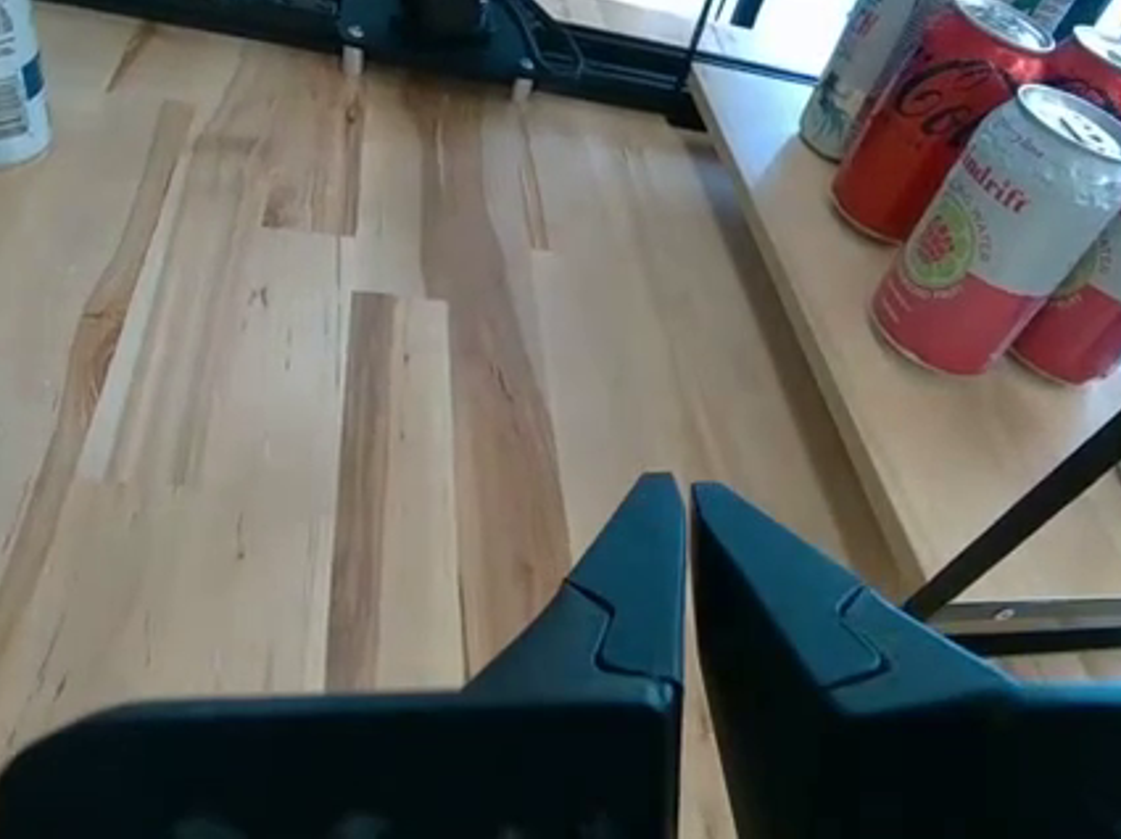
**If the image were cropped to keep only x >= width / 2, would the red can at (985, 48) be cut out?**
no

**To get the red can at (985, 48) more centred, should the arm rotate the camera a bit right?**
yes

